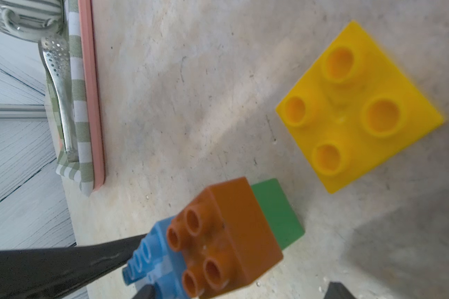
> After a 180-degree roll of the camera about its lens axis, is the orange-brown brick at pixel column 220, row 233 pictured to the right or left of the yellow brick at pixel column 355, row 113?
Right
> If a laser pointer held at the orange-brown brick at pixel column 220, row 233 put its dot on the green brick at pixel column 288, row 230, in which direction across the image was it shining, left or right?
Right
> Would the green brick at pixel column 288, row 230 take up less of the picture if it were relocated to the yellow brick at pixel column 355, row 113's position?
No
> With focus locked on the orange-brown brick at pixel column 220, row 233, does the green brick at pixel column 288, row 230 sit in front of the focus or behind the focus?
Behind the focus
> If the picture were mirrored top-to-bottom, would the yellow brick at pixel column 355, row 113 then sit nearer the bottom edge than the orange-brown brick at pixel column 220, row 233?
Yes
